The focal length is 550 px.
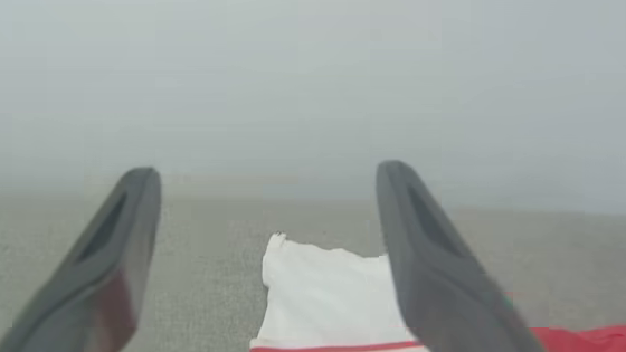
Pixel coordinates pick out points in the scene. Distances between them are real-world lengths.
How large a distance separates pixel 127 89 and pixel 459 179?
0.415 m

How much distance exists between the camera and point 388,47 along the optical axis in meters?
0.598

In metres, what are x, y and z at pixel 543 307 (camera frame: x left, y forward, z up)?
(-0.162, 0.396, -0.092)

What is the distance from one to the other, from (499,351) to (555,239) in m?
0.466

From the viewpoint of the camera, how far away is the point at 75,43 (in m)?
0.537

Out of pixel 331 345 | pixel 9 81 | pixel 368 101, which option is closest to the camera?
pixel 331 345

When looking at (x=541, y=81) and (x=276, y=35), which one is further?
(x=541, y=81)

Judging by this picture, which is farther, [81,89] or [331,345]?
[81,89]

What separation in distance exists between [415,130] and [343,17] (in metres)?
0.166

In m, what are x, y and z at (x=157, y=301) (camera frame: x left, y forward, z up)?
(0.097, 0.345, -0.077)

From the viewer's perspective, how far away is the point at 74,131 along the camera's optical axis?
0.584 m

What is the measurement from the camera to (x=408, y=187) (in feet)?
0.322

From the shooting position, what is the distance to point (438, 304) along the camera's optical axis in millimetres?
78

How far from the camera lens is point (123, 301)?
8.3 cm

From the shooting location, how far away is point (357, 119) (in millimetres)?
634

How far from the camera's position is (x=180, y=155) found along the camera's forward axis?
61.8 centimetres

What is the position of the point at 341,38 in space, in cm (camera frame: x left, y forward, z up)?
(-3.1, 58.3, 14.9)

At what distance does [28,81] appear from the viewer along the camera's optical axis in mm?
548

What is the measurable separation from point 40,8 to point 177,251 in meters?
0.298

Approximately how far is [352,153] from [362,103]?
64 millimetres

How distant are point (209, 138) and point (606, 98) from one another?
1.607 ft

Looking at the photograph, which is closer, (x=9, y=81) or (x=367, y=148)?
(x=9, y=81)

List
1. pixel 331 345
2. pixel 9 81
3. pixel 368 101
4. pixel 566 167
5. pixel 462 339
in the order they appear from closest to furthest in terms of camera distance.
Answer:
1. pixel 462 339
2. pixel 331 345
3. pixel 9 81
4. pixel 368 101
5. pixel 566 167
